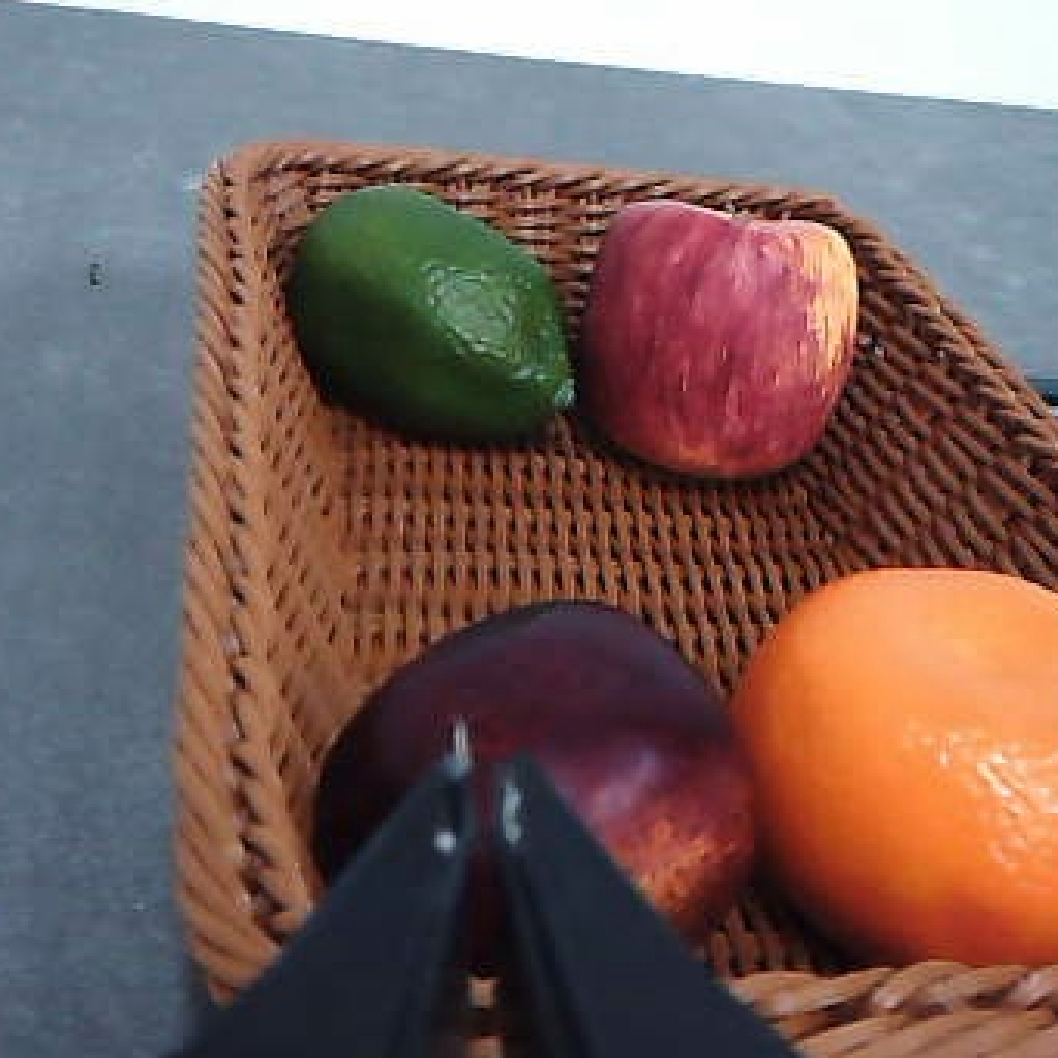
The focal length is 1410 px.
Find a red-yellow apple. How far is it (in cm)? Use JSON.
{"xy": [718, 333], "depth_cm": 33.9}
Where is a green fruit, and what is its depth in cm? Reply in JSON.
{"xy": [429, 314], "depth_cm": 34.7}
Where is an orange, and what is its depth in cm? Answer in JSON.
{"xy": [972, 767], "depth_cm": 21.7}
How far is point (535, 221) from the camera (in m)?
0.41
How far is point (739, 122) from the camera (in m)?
0.69
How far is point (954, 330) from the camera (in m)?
0.36
